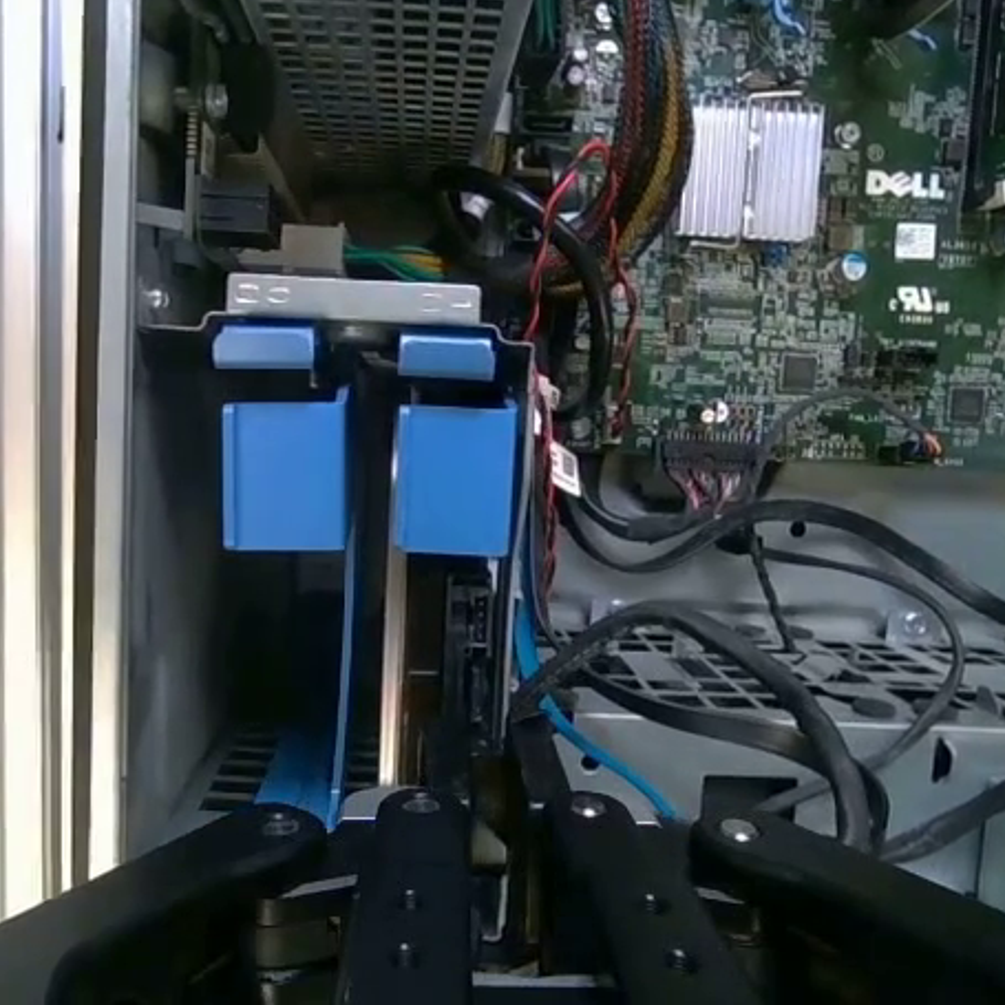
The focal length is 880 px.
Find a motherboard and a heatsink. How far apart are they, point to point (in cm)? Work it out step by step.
Motherboard: at (928, 281), depth ≈ 28.7 cm
Heatsink: at (756, 164), depth ≈ 27.7 cm
Gap across the image ≈ 7.1 cm
Depth gap = 28.7 - 27.7 = 1.0 cm
Distance = sqrt(gap across the image^2 + depth gap^2) = sqrt(7.1^2 + 1.0^2) = 7.2 cm
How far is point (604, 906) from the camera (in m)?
0.08
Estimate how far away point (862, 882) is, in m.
0.09
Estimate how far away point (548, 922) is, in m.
0.10
